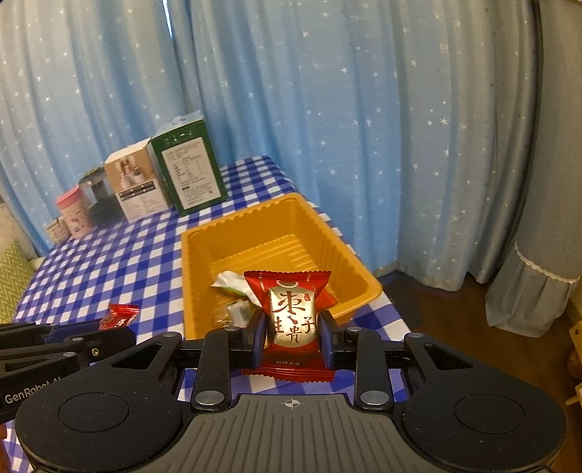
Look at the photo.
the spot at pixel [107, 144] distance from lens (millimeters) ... 840
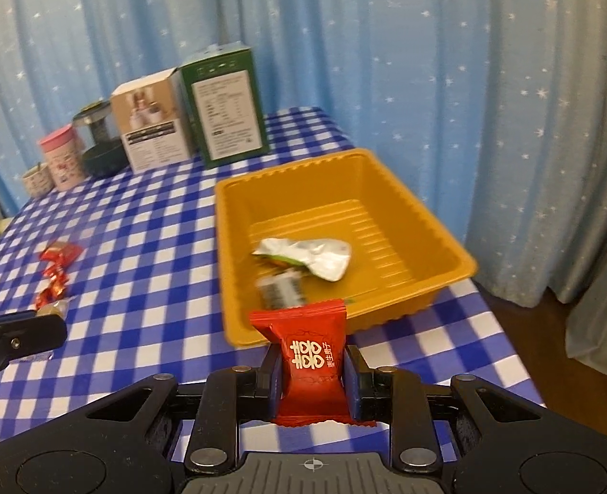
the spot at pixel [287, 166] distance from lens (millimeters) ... 468
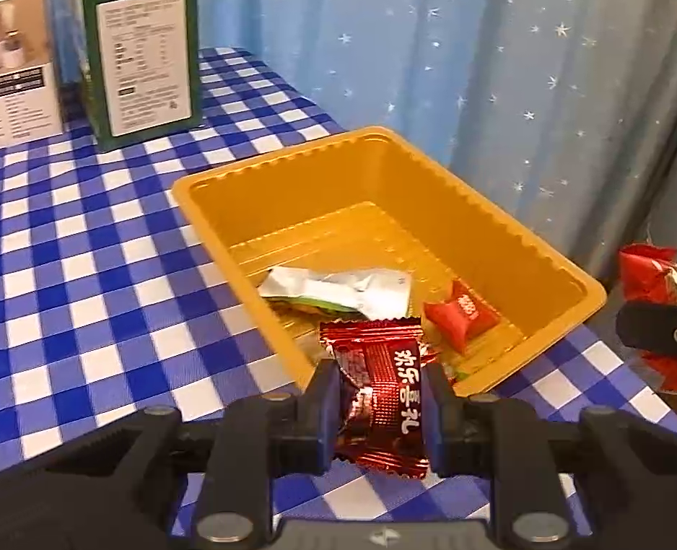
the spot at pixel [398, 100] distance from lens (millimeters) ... 998
